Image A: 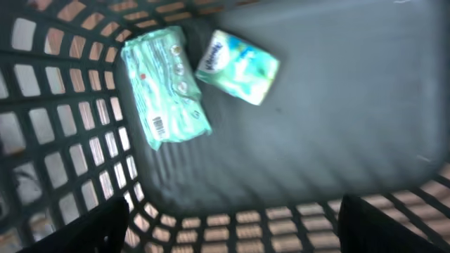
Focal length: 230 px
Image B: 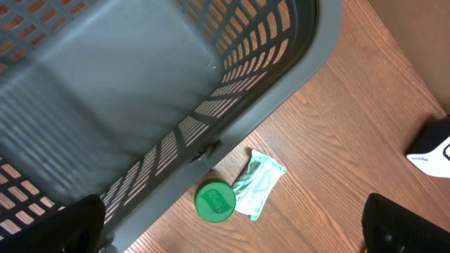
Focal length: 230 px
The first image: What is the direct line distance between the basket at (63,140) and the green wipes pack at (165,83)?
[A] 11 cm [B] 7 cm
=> [A]
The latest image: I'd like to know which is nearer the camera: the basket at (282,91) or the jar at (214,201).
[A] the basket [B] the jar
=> [A]
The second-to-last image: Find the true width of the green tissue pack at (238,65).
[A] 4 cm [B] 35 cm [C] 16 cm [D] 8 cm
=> [D]
